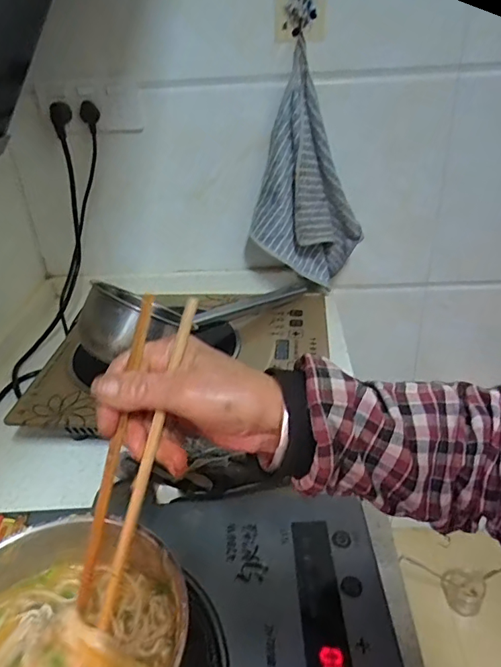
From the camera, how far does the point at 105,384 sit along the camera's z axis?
0.985 feet

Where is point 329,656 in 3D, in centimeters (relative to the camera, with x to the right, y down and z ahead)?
(5.9, 24.1, 36.6)

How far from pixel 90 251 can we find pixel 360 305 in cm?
59.5

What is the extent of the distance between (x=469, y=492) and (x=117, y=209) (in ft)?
2.783

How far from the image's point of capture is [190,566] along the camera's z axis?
1.381 ft

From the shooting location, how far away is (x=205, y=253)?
1028 mm

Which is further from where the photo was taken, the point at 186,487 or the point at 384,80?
the point at 384,80

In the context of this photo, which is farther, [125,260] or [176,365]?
[125,260]

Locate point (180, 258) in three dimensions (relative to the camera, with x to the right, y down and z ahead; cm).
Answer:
(-14.6, -15.7, 103.1)

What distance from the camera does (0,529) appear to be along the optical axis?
1.536 feet

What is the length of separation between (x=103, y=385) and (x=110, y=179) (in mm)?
749

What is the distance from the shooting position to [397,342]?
3.802 feet

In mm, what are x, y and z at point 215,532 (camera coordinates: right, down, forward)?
(-32, 183, 451)

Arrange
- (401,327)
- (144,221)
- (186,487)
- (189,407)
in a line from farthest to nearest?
(401,327) > (144,221) > (186,487) > (189,407)

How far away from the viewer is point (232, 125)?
35.07 inches

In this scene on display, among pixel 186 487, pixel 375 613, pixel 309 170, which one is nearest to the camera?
pixel 375 613

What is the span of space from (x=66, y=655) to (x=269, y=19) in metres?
0.920

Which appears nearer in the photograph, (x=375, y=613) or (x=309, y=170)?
(x=375, y=613)

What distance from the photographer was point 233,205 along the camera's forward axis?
96.7cm

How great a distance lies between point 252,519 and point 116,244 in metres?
0.709

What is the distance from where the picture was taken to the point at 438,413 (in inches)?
13.03

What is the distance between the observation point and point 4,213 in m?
0.910

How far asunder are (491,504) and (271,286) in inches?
29.65
